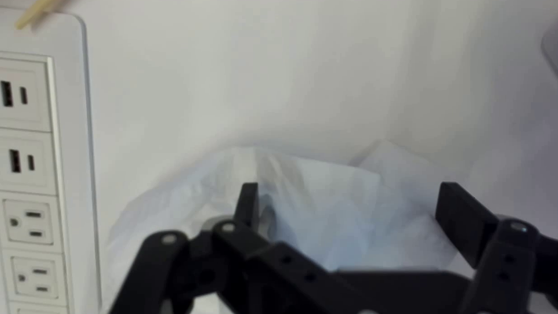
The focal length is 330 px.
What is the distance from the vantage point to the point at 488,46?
16.9cm

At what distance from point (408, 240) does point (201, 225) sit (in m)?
0.11

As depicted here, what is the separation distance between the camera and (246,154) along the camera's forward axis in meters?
0.18

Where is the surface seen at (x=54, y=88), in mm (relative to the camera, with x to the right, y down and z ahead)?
(-123, -38, 184)

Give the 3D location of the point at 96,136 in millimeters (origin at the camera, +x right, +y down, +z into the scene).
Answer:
(-105, -12, 193)

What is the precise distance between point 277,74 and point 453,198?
0.343 feet

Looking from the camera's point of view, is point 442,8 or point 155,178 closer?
point 442,8

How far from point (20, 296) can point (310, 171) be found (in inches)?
8.18

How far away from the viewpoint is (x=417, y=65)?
0.17 m

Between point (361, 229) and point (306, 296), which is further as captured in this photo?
point (361, 229)

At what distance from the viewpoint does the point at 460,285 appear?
0.09 m

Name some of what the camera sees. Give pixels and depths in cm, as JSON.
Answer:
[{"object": "crumpled white wipe", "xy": [327, 184], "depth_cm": 17.5}, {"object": "table", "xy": [209, 75], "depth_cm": 18.0}, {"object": "power strip", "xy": [74, 174], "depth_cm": 19.8}]

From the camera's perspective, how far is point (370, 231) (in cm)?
17.5

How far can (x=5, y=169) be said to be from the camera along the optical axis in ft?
0.65

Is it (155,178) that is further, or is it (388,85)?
(155,178)

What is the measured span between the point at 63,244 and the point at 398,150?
210 mm

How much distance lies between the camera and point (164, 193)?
19.0 cm

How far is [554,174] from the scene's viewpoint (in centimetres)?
18.2
